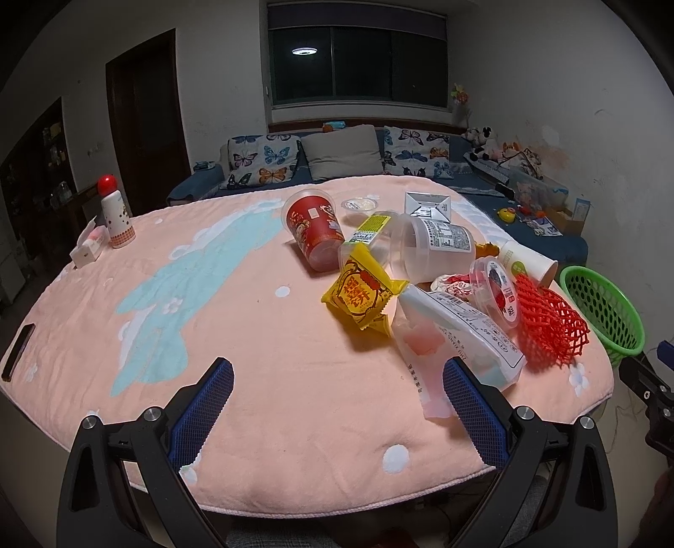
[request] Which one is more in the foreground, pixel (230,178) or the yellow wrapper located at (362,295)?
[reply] The yellow wrapper located at (362,295)
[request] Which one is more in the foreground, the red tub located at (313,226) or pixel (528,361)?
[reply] Pixel (528,361)
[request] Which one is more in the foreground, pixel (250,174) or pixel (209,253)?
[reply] Pixel (209,253)
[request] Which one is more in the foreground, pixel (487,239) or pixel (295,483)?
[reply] Pixel (295,483)
